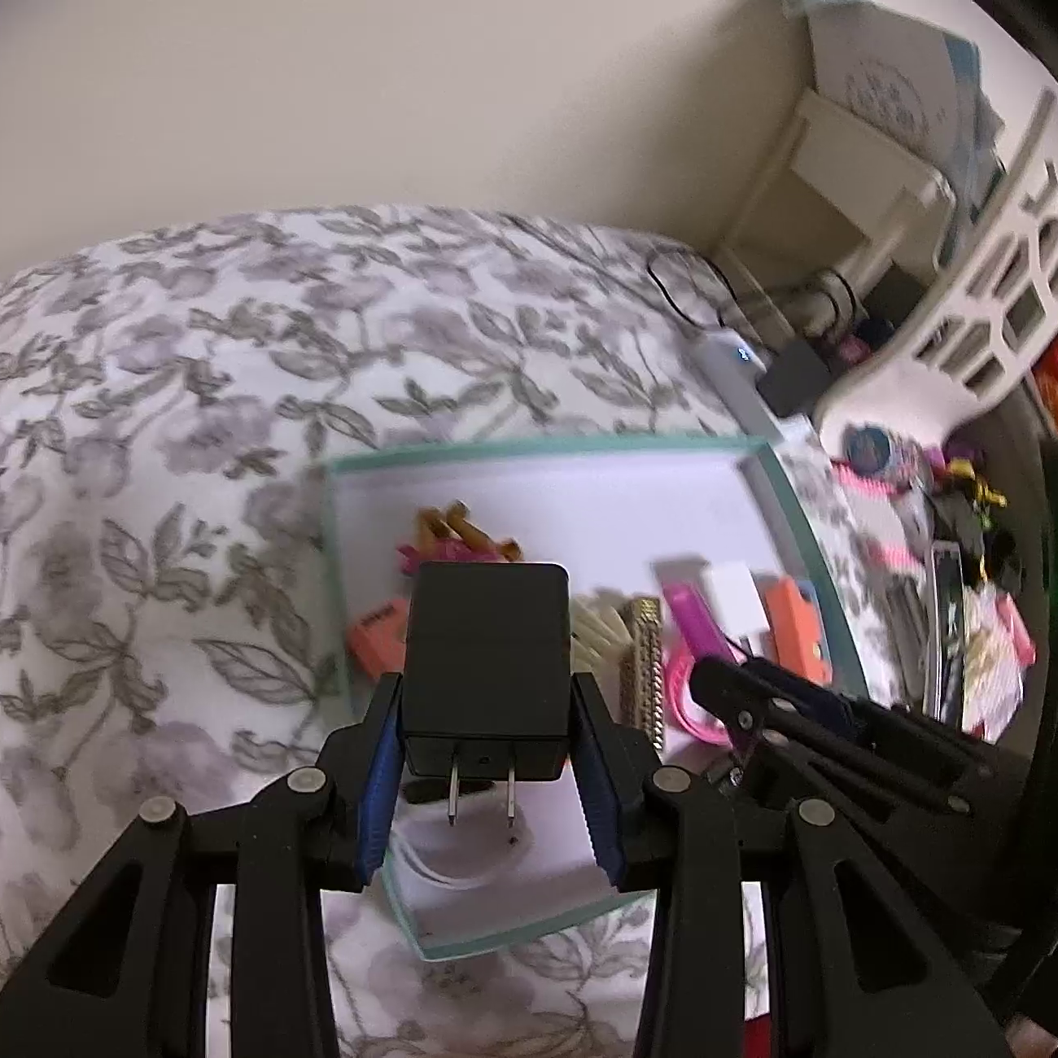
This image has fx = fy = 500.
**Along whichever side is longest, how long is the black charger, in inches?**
2.3 inches.

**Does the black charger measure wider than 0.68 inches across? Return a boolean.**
True

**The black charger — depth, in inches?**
4.6 inches.

